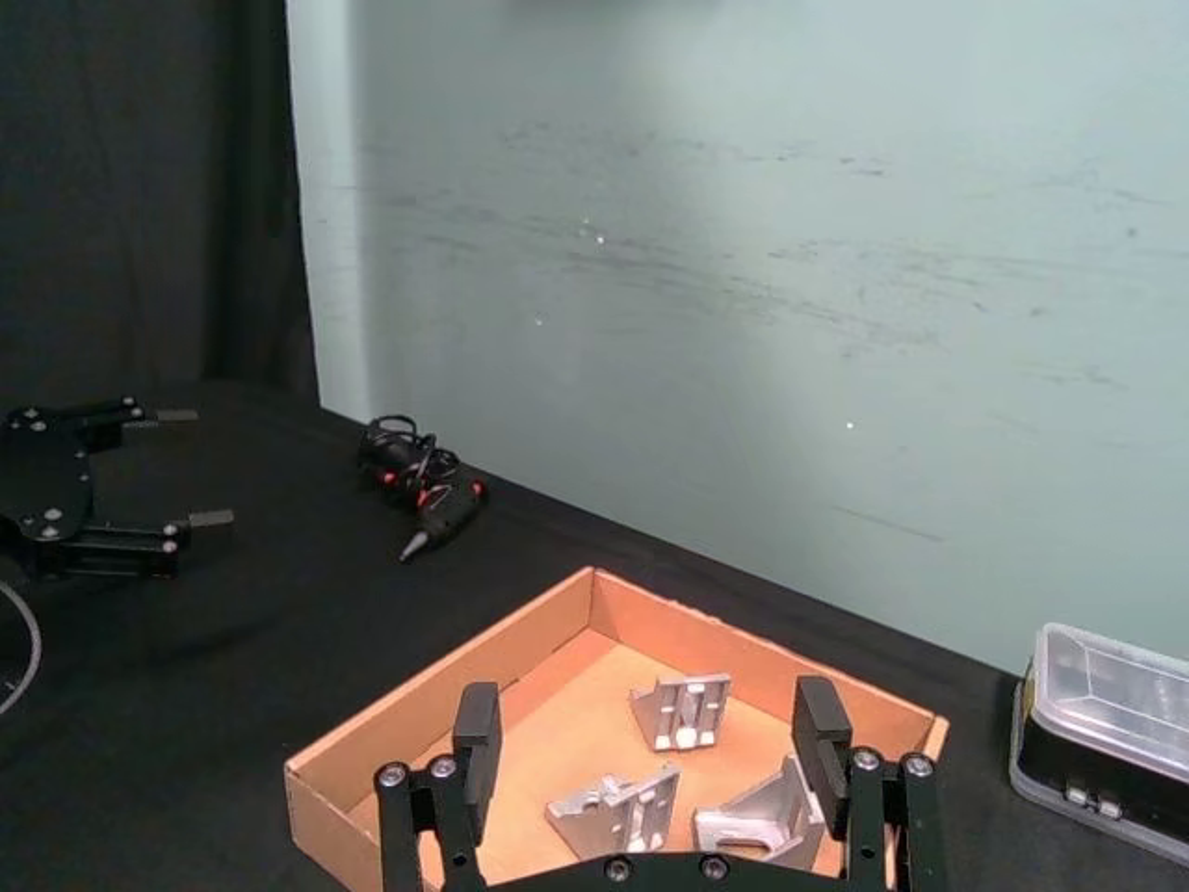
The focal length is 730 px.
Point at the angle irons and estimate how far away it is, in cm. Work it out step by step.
Pixel: (614, 811)
Opposite edges: (550, 824), (671, 807)
Size in the image = sqrt((671 - 550)^2 + (824 - 807)^2) = 122 px
Actual size ≈ 5.0 cm
Distance from the camera = focal length * actual size / size in the image = 730 * 5.0 / 122 = 29.9 cm
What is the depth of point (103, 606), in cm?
41.3
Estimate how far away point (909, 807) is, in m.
0.126
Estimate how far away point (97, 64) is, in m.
0.718
